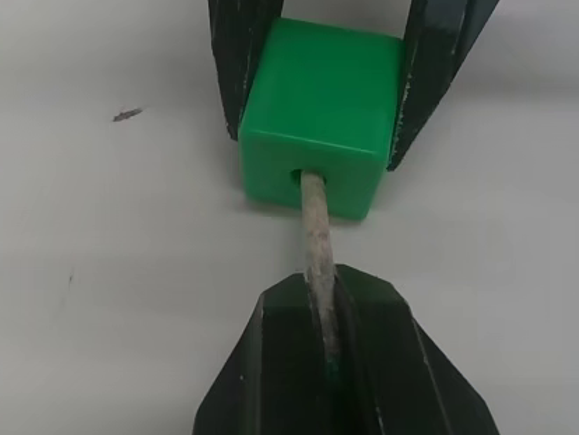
| the dark green cube near (x=323, y=111) depth from viewpoint (cm) | 11.0 |
| the spot at (x=87, y=293) camera depth (cm) | 12.1 |
| the spot at (x=425, y=374) z distance from camera (cm) | 6.5 |
| the spot at (x=305, y=340) depth estimate (cm) | 6.9 |
| distance camera to the spot at (x=301, y=146) (cm) | 10.7 |
| camera-to-spot at (x=396, y=129) distance (cm) | 11.3 |
| camera-to-spot at (x=225, y=420) distance (cm) | 6.3 |
| depth reading for the spot at (x=62, y=304) (cm) | 12.0 |
